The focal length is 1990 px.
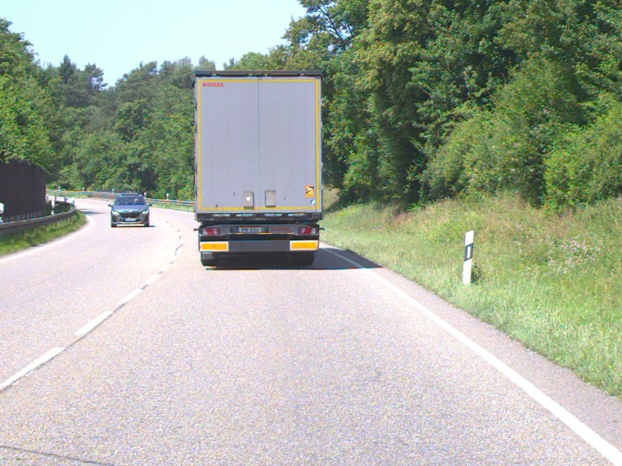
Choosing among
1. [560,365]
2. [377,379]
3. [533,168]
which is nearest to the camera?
[377,379]

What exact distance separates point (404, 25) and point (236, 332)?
5333 centimetres

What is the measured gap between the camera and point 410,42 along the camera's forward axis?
74.2 meters

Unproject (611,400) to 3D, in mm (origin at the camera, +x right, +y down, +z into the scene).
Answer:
(2233, 1243, 14816)

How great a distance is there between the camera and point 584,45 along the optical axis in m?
47.7

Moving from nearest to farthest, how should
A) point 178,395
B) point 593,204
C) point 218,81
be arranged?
point 178,395, point 218,81, point 593,204

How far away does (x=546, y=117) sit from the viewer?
2178 inches

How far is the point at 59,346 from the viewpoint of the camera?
19.8 m

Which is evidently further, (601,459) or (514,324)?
(514,324)

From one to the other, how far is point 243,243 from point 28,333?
1727 cm

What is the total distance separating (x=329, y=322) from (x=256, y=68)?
1572 cm

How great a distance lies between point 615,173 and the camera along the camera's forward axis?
46.1 meters

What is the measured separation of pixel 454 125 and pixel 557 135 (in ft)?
63.9

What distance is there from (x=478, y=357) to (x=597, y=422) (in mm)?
5443

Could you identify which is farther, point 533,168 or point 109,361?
point 533,168

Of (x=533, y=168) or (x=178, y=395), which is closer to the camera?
(x=178, y=395)

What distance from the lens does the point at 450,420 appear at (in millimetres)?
13587

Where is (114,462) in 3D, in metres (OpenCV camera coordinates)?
(-1.12, 1.30, 11.44)

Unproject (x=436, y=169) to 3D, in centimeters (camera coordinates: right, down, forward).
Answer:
(499, -253, 7947)

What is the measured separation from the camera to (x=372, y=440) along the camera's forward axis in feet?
40.5

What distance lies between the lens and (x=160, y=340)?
67.9 ft

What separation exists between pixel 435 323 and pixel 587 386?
7.89 m

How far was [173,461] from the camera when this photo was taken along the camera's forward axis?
11464mm
